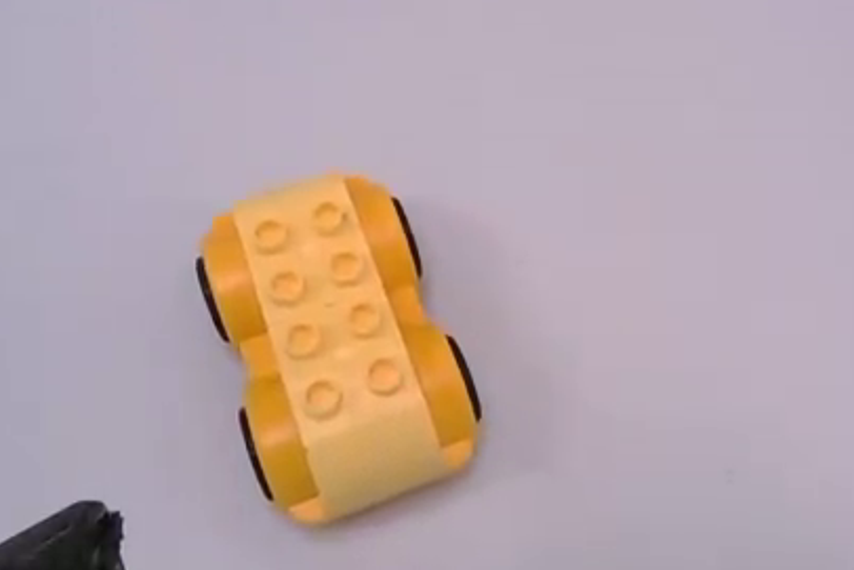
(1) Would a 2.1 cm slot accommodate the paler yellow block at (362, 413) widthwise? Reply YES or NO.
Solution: NO
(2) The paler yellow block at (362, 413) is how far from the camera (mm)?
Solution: 202 mm from the camera.
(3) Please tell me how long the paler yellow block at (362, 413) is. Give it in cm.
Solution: close to 8.7 cm
